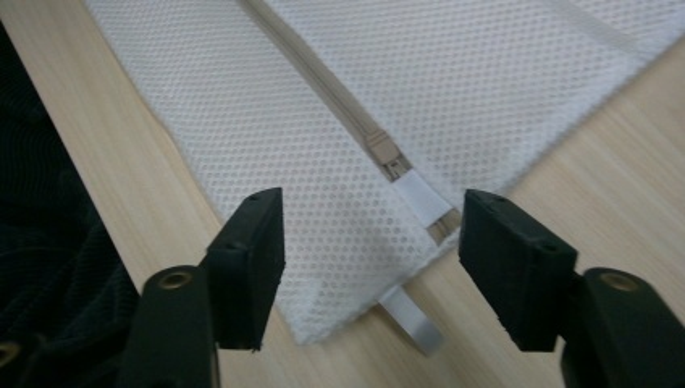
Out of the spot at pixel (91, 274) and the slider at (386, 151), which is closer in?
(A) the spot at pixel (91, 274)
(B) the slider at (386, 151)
B
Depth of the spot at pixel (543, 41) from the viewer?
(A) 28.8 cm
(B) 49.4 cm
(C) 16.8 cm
C
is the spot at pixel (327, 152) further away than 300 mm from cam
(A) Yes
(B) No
B
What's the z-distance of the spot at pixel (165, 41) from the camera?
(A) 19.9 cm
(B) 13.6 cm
A
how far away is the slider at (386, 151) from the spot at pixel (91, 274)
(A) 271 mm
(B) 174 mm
B
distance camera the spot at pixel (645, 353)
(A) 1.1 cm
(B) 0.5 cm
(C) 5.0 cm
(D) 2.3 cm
C
